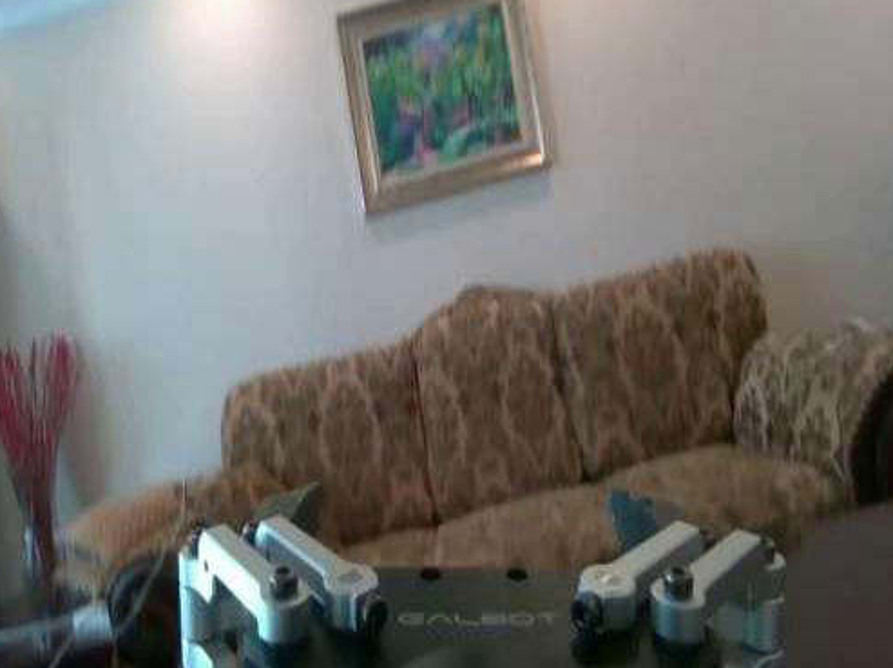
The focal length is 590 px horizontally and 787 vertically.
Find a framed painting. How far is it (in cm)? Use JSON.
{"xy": [450, 87], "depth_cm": 250.3}
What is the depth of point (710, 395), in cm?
205.2
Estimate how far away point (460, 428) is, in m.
2.147
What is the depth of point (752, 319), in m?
2.092
